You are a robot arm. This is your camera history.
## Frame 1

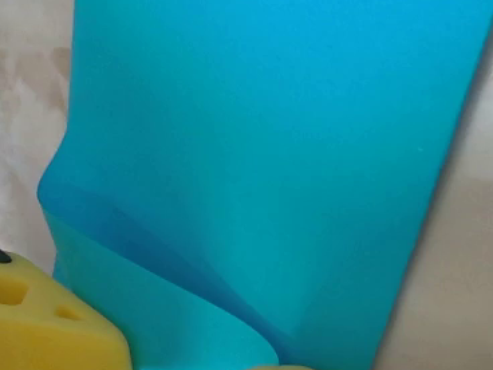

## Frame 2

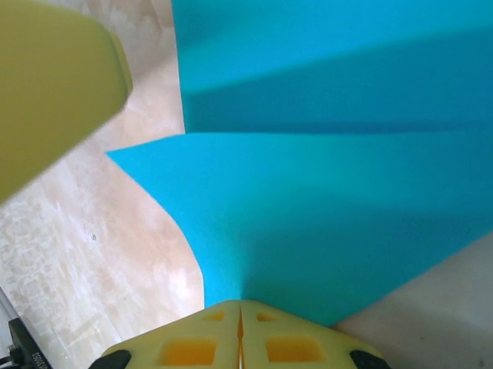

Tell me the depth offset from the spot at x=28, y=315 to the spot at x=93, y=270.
-144 mm
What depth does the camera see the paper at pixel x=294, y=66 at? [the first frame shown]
84 mm
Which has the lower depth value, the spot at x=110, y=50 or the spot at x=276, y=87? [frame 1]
The spot at x=276, y=87
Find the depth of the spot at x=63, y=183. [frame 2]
176 mm
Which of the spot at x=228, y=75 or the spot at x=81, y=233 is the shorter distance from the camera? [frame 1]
The spot at x=228, y=75
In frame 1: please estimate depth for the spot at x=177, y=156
105 mm
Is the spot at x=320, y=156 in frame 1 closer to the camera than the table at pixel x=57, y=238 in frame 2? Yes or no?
Yes
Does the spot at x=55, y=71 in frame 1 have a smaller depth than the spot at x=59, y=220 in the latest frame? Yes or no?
Yes
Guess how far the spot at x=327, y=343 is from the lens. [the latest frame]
65 mm
